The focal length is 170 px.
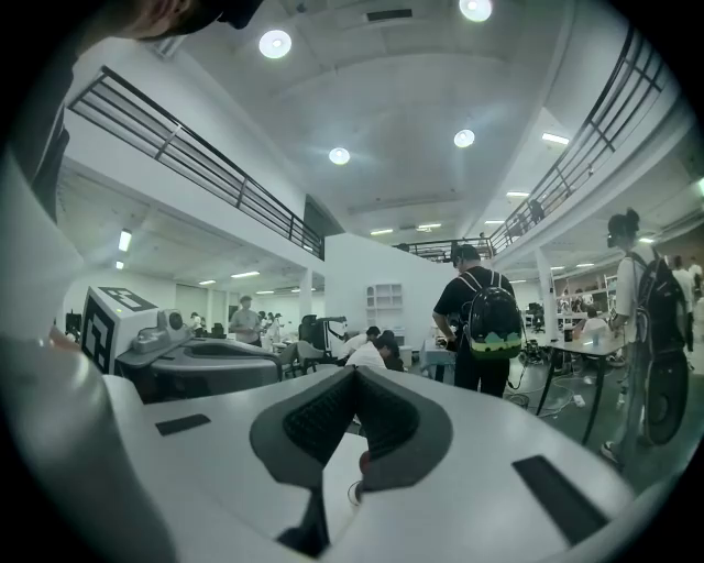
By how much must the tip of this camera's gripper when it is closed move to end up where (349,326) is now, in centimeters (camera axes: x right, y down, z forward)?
(-15.9, 123.6, 459.4)

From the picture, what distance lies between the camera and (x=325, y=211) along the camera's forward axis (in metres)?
6.870

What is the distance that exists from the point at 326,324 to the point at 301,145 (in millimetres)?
5072

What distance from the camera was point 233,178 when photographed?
2566 mm

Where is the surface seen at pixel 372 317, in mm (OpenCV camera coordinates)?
(483, 998, 4550)

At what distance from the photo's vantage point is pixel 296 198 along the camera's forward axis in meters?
4.920

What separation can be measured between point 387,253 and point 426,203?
4.109m

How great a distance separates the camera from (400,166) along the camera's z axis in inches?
197.36

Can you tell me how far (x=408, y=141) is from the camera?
160.81 inches

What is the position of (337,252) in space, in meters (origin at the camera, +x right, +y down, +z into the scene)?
(-0.578, -0.944, 5.319)

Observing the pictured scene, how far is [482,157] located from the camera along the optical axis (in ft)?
13.377

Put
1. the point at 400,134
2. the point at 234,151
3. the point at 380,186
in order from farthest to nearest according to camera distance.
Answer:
the point at 380,186
the point at 400,134
the point at 234,151

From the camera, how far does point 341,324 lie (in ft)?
14.385

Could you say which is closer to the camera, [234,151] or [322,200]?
[234,151]

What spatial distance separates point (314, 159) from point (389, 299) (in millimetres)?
4877

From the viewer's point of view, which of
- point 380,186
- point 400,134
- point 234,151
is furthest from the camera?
point 380,186

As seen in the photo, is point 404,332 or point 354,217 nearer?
point 404,332

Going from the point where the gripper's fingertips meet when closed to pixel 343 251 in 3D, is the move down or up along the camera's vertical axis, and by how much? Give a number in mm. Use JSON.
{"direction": "up", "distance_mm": 1021}

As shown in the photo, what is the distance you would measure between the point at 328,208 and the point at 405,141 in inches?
155.09

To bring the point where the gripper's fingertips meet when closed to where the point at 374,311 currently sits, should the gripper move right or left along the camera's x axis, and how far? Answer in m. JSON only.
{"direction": "right", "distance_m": 0.551}

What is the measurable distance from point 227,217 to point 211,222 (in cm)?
32.9

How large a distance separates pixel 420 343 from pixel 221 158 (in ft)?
20.188

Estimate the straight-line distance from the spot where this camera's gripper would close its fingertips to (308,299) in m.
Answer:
4.639

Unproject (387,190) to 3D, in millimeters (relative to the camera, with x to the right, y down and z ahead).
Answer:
(1310, -3634, 6115)

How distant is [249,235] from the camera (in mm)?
2948

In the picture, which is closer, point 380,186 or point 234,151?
point 234,151

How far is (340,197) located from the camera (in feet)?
20.351
